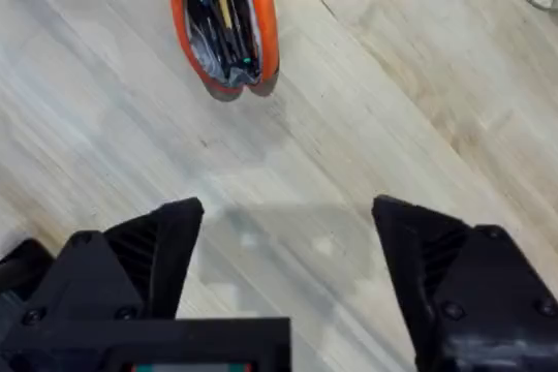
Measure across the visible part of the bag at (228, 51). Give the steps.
Real span ≈ 8.7 cm
Opposite edges: (183, 51), (278, 51)
Span in pixels = 278 - 183 = 95 px
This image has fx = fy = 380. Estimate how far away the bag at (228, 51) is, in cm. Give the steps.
Depth = focal length × real span / span in pixels = 380 × 8.7 / 95 = 34.8 cm
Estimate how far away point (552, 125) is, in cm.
46.6
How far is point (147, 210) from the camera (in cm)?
41.1
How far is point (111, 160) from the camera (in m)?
0.407
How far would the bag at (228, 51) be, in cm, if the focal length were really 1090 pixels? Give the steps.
Depth = focal length × real span / span in pixels = 1090 × 8.7 / 95 = 99.8 cm
